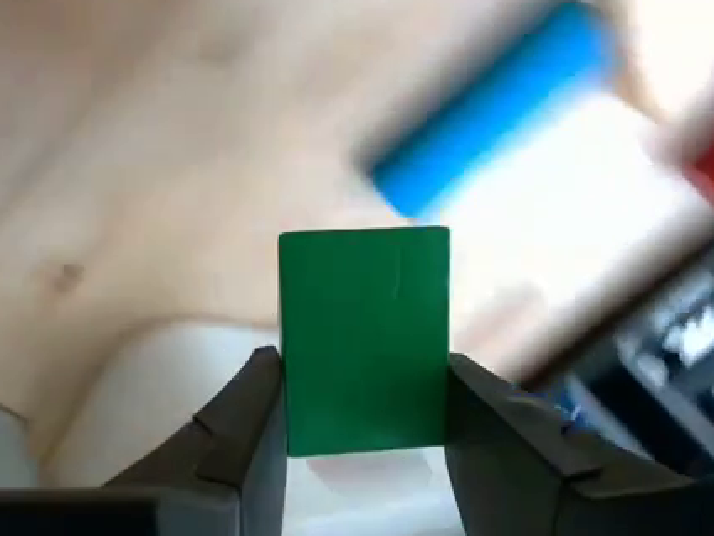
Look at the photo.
Check whether the distance from the camera to the spot at (x=266, y=110) exceeds 190 millimeters.
Answer:
No
what is distance of the spot at (x=620, y=236) to the camera
Answer:
309 millimeters
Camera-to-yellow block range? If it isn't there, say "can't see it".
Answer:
can't see it
Find a small green block. Give the pixel, then the depth in mm. If it isn't there, say "can't see it".
Answer:
(x=367, y=320), 91 millimeters
